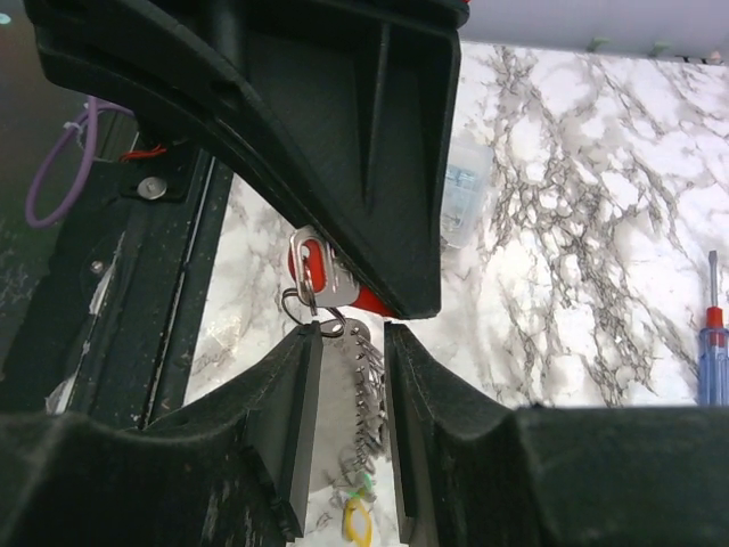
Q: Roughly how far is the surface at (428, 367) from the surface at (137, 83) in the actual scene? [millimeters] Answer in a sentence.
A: A string stretched from the surface at (428, 367) to the surface at (137, 83) would measure 99 millimeters.
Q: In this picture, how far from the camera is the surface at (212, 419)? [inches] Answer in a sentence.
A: The surface at (212, 419) has a depth from the camera of 2.9 inches.
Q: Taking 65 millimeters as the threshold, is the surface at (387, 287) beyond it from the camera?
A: Yes
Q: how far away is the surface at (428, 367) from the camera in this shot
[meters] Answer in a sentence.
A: In camera coordinates, the surface at (428, 367) has a depth of 0.101 meters.
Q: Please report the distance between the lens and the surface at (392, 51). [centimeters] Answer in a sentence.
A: The surface at (392, 51) sits 12.2 centimeters from the camera.
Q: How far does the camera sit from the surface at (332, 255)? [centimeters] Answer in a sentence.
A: In this image, the depth of the surface at (332, 255) is roughly 12.6 centimeters.
